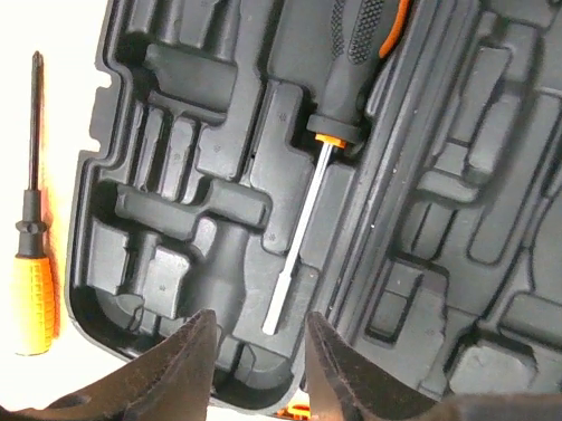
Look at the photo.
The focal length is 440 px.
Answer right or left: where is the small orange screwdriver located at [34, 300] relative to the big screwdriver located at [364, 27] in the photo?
left
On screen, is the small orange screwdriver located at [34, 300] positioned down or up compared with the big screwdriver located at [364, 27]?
down
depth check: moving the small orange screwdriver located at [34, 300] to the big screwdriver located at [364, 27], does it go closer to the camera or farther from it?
closer
